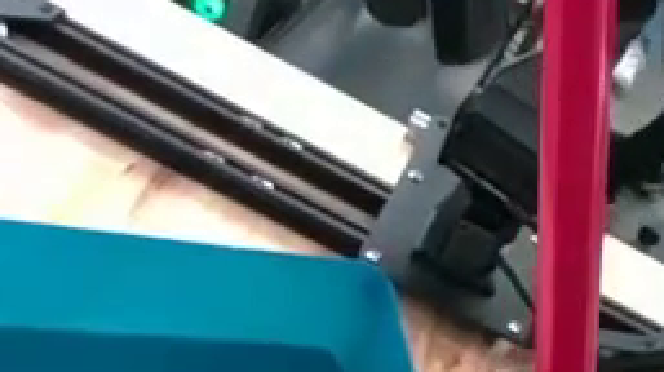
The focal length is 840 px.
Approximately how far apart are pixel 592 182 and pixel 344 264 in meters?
0.396

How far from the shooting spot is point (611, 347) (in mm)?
558

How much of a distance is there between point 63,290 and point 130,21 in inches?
12.00

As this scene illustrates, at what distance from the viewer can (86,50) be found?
25.42 inches

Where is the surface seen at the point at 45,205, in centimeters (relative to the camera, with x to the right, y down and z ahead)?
(-16.7, 1.4, 54.3)

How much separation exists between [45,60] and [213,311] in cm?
23.9

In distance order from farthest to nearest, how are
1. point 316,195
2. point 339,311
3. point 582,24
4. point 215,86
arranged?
point 215,86 > point 316,195 > point 339,311 > point 582,24

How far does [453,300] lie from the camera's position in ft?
1.838

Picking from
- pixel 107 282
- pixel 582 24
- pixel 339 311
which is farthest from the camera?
pixel 339 311

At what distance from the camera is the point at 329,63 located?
2.236 m

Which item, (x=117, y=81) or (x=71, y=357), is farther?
(x=117, y=81)

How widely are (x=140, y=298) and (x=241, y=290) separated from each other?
0.171ft

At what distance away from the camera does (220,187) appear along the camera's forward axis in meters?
0.600

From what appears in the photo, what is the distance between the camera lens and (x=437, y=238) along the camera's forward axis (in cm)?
57.2

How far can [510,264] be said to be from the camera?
57.4cm

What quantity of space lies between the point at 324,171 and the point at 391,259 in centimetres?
9.2

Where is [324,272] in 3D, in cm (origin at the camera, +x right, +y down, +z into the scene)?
(-0.3, 4.9, 48.4)

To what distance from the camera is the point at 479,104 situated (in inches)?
20.38

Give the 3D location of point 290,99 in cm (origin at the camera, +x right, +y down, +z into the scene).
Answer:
(-3.0, -6.8, 70.7)

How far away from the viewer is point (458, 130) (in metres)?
0.527

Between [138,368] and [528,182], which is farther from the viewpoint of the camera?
[528,182]

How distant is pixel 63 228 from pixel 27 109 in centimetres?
19.2

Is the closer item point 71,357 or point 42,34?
point 71,357
